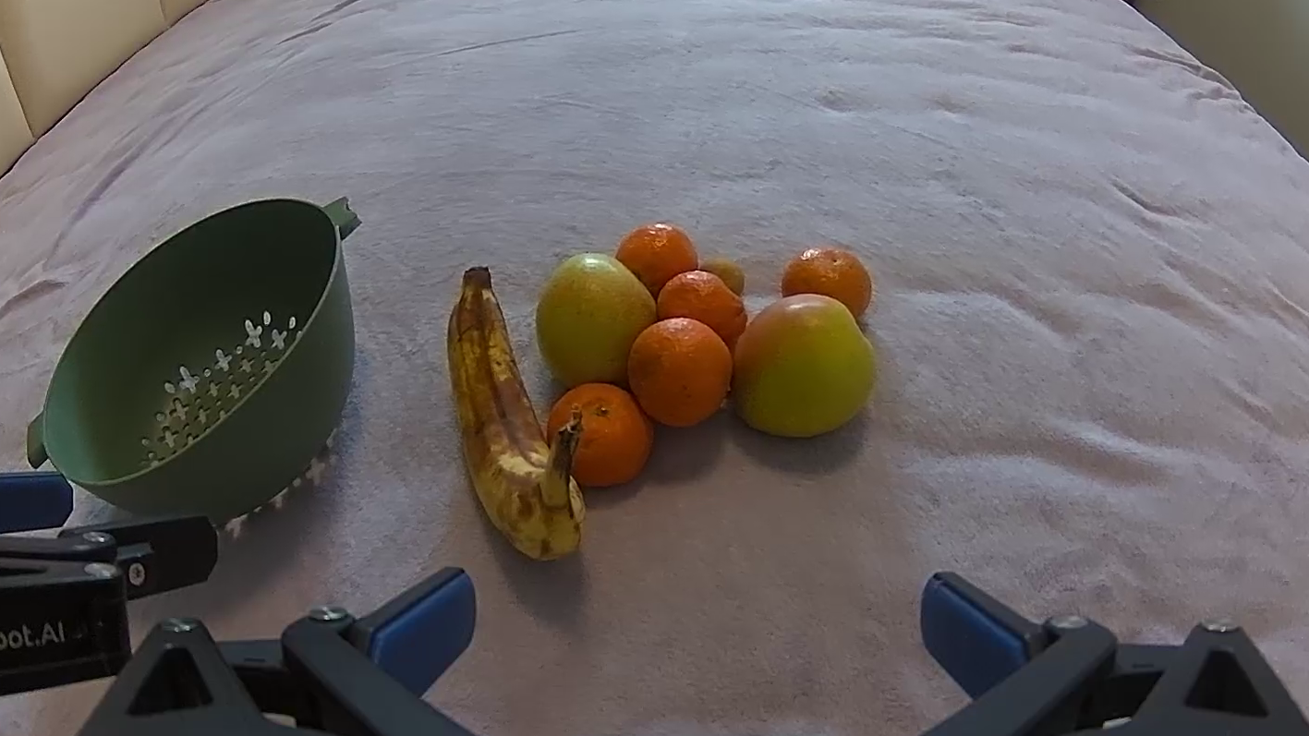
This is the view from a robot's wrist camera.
Moving a pointer leftward across the image, is the green colander at x=201, y=362 reached after the red-green apple at x=804, y=362?
A) yes B) no
=> A)
After a left-right flip of the image, is the red-green apple at x=804, y=362 to the right or left of the green-yellow apple at x=594, y=318?
A) left B) right
=> A)
Which vertical line of a 3x3 composition grid lies closer to the green colander at x=201, y=362: right or left?
A) left B) right
=> A)
